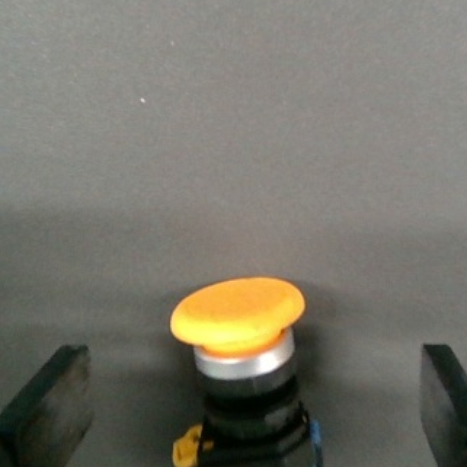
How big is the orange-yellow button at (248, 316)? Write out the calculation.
Physical size ≈ 3.8 cm
Edges: (170, 322), (302, 312)
Size in pixels = √((302 − 170)² + (322 − 312)²) = 132 px
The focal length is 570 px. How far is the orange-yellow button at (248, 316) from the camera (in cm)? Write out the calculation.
Depth = focal length × physical size / size in pixels = 570 × 3.8 / 132 = 16.4 cm
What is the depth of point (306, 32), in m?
0.177
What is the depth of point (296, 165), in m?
0.180
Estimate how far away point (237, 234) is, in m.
0.183
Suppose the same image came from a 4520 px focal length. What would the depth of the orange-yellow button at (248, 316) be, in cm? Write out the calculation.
Depth = focal length × physical size / size in pixels = 4520 × 3.8 / 132 = 130.1 cm
